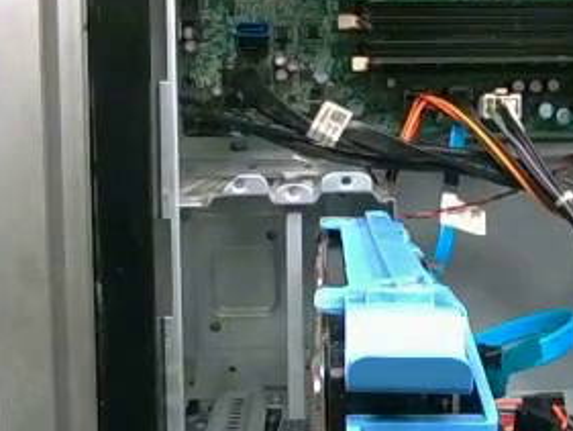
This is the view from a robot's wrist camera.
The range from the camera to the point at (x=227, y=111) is thirty-seven centimetres.
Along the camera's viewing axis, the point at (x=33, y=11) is forty-three centimetres out.
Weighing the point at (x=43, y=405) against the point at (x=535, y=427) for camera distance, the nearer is the point at (x=535, y=427).
